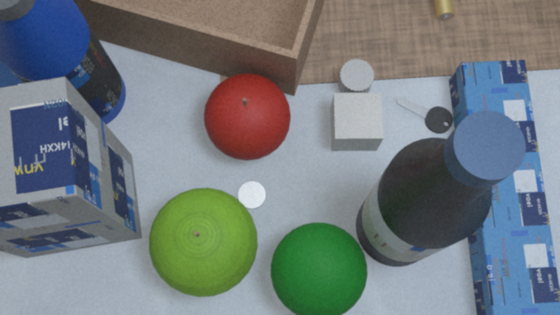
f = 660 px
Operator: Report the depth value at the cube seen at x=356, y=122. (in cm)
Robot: 48.4
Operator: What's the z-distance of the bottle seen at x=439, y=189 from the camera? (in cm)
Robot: 31.5
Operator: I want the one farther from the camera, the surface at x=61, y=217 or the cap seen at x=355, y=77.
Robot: cap seen at x=355, y=77
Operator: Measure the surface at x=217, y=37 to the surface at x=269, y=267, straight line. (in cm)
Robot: 17.2
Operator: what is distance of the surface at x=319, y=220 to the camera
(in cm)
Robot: 50.1
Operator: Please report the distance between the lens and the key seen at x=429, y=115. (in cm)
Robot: 51.8
